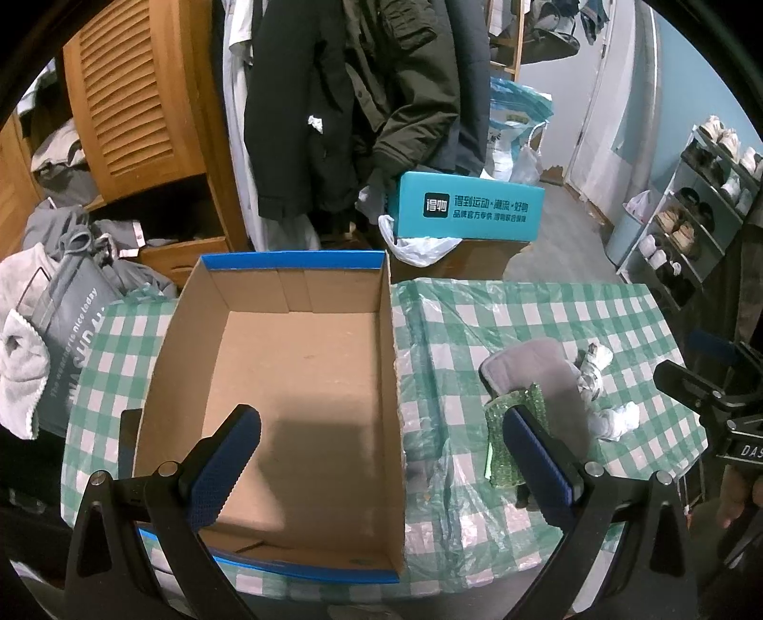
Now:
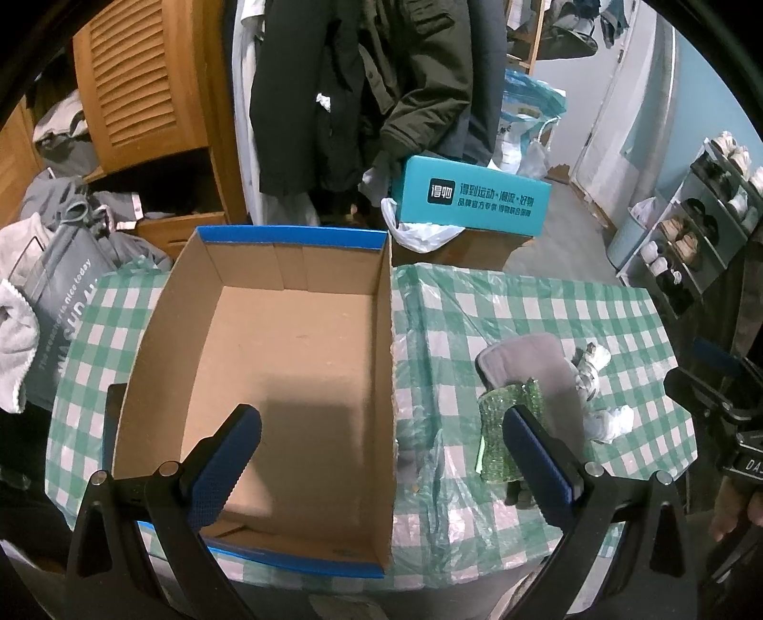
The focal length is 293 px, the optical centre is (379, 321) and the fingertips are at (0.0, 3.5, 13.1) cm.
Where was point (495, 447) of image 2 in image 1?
[503, 452]
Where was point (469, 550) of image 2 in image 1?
[483, 553]
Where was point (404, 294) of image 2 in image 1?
[405, 309]
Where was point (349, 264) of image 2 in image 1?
[351, 284]
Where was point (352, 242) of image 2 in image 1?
[351, 263]
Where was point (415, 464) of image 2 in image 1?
[424, 474]
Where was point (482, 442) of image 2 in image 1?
[489, 448]
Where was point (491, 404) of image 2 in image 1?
[496, 411]
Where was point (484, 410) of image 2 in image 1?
[490, 418]
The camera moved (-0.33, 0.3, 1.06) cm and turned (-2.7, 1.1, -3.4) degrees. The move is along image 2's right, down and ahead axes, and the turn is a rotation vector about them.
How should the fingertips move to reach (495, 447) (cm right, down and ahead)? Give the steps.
Same point in image 1: (503, 452)
Lens distortion: too large to triangulate
Depth by eye ≈ 28.4 cm
Right of the camera ≈ 12.8 cm
Down from the camera ≈ 13.9 cm
From the fingertips = (right, down, depth) - fingertips = (12.8, 13.9, 28.4) - (0.0, 3.5, 13.1) = (12.8, 10.4, 15.3) cm
Between the fingers? no
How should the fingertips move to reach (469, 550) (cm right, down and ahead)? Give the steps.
Same point in image 1: (483, 553)
Lens distortion: too large to triangulate
Depth by eye ≈ 21.7 cm
Right of the camera ≈ 9.1 cm
Down from the camera ≈ 23.0 cm
From the fingertips = (right, down, depth) - fingertips = (9.1, 23.0, 21.7) - (0.0, 3.5, 13.1) = (9.1, 19.5, 8.6) cm
Between the fingers? no
